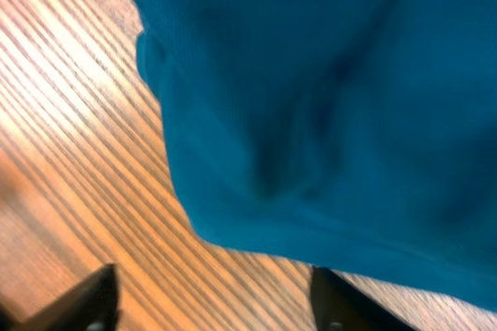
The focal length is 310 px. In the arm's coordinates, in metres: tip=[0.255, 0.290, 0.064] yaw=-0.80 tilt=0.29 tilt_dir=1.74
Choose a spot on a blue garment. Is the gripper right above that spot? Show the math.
Blue garment: pixel (341, 102)
Where the gripper would land: (250, 207)
Offset right in the picture ≈ 0.039 m
Offset up in the picture ≈ 0.051 m
Picture right, in the arm's axes = (cos(yaw), sin(yaw)) = (cos(-0.80), sin(-0.80)) = (0.697, -0.717)
Picture up, in the arm's axes = (-sin(yaw), cos(yaw)) = (0.717, 0.697)
Move = offset right · picture right + offset up · picture up = 0.039 · (0.697, -0.717) + 0.051 · (0.717, 0.697) = (0.064, 0.008) m
Goal = tip + move = (0.255, 0.290) + (0.064, 0.008) = (0.319, 0.298) m
Distance to move = √(0.064² + 0.008²) = 0.064 m
Lined up (within 0.02 m)? 0.064 ≥ 0.02, so no
